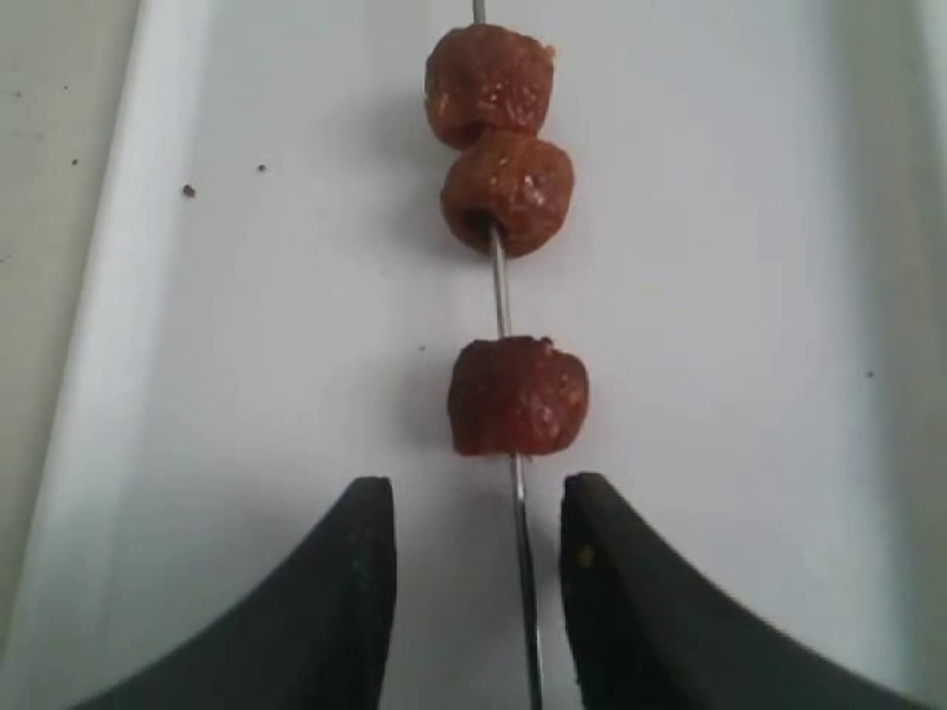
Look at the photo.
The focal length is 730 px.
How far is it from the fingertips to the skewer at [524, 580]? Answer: 1.3 centimeters.
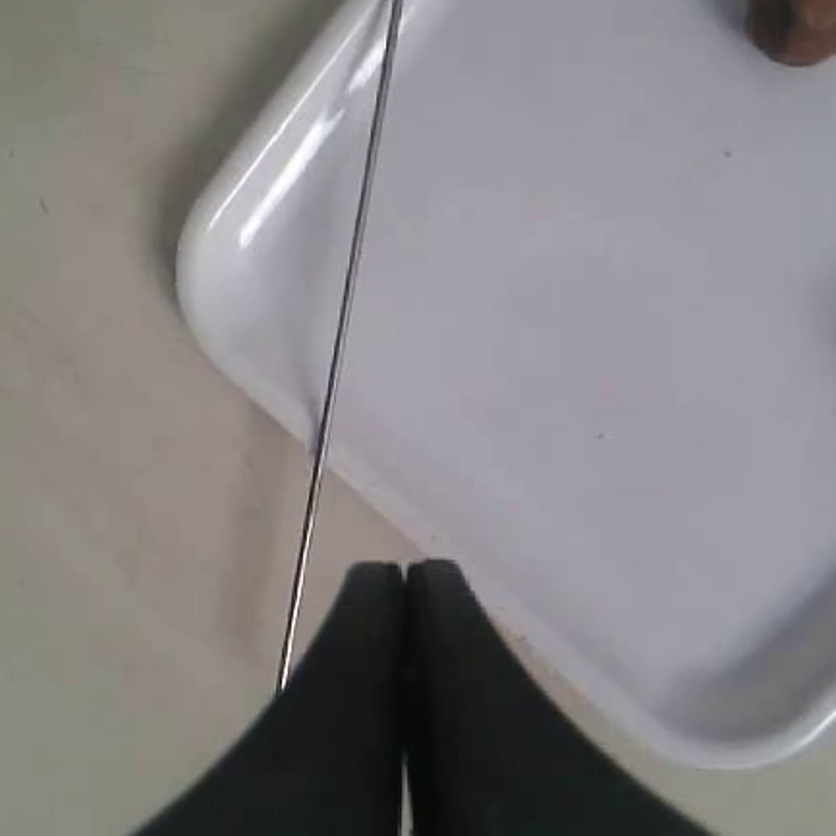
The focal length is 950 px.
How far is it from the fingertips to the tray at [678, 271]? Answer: 13.6 centimeters.
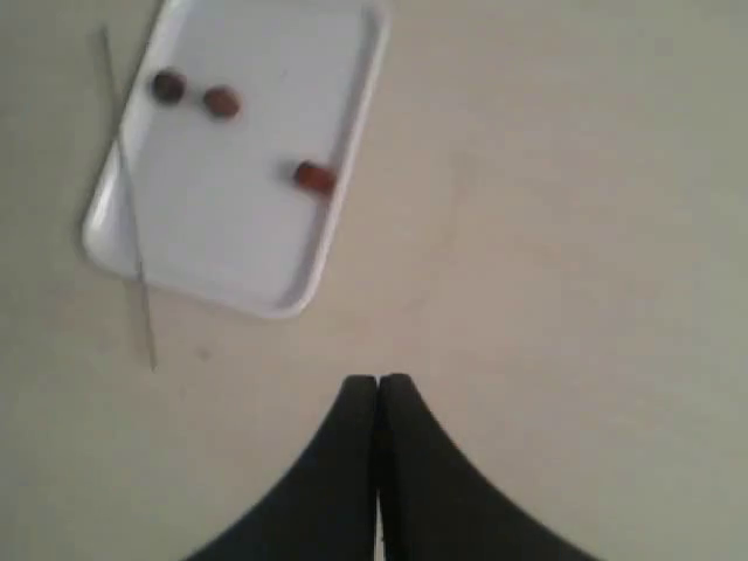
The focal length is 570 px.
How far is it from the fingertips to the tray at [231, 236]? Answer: 32.2 centimeters.
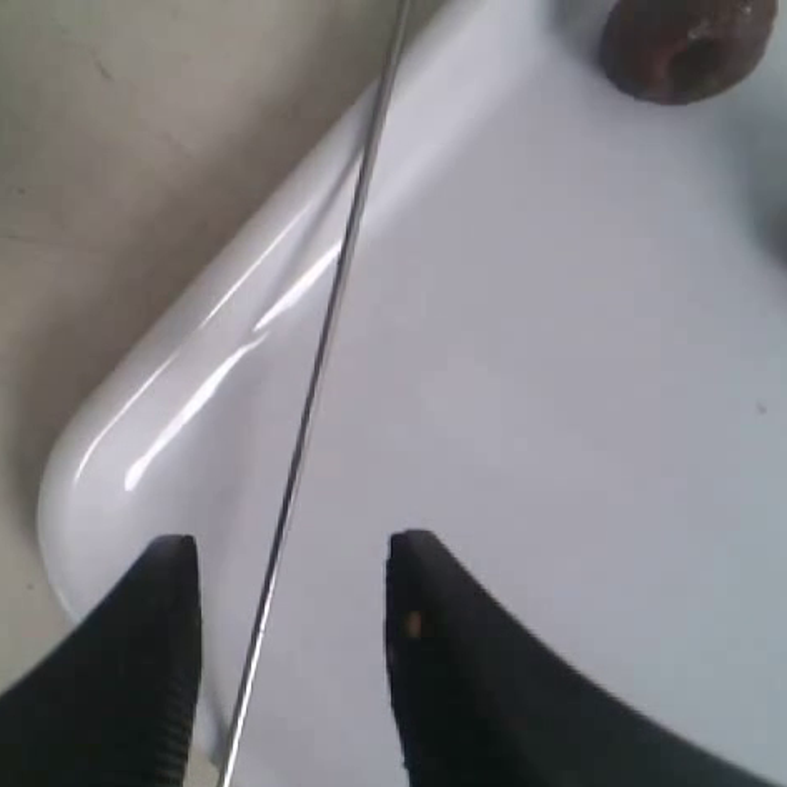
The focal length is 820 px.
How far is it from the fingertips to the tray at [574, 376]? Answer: 7.0 centimeters.
